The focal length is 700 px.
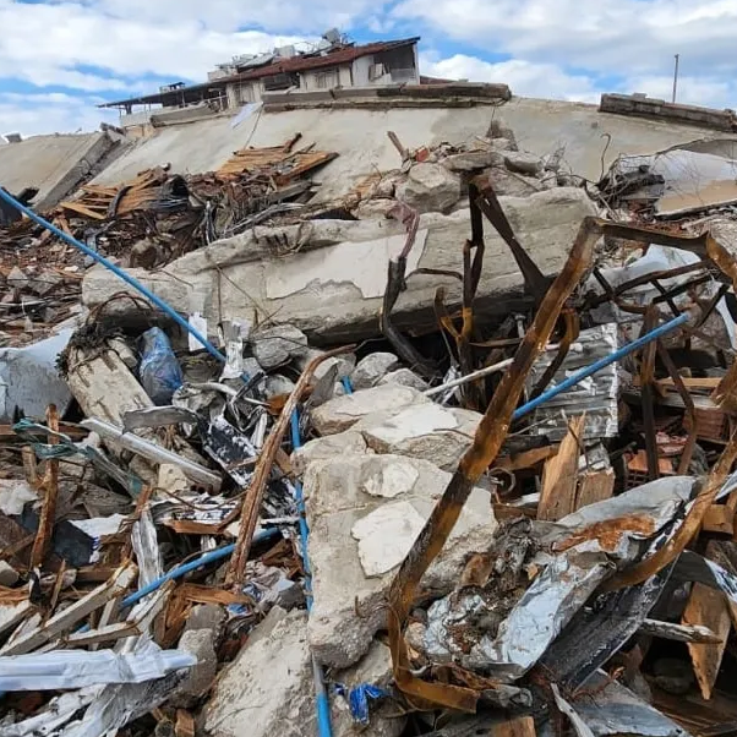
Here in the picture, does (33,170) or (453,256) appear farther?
(33,170)

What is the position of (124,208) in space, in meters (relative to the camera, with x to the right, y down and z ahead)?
(-4.13, -2.71, 11.69)

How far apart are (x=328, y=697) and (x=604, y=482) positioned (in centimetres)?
135

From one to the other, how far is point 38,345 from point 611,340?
400 cm

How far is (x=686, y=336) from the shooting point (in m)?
4.02

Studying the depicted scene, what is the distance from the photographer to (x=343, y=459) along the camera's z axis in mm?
2977

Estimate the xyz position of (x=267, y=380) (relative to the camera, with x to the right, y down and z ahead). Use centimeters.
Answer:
(-63, 6, 443)

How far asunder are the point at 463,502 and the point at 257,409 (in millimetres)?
2683

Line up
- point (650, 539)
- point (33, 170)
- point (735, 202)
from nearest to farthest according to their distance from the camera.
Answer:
point (650, 539)
point (735, 202)
point (33, 170)

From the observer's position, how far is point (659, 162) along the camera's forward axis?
8162 millimetres

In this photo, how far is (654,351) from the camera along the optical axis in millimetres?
3609

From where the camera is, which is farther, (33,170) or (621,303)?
(33,170)

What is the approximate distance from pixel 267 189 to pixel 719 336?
22.0ft

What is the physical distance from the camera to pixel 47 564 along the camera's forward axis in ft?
10.4

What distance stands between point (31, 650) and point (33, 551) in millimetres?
685

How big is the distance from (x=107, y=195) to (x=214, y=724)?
11847mm

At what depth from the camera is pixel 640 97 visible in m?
9.18

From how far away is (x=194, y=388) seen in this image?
415 cm

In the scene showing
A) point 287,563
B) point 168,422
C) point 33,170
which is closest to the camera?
point 287,563

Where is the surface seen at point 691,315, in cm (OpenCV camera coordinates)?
(171, -29, 374)

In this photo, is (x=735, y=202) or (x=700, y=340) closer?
(x=700, y=340)

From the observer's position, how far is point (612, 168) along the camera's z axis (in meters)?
8.26

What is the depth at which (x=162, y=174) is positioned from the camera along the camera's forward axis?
12.6 m
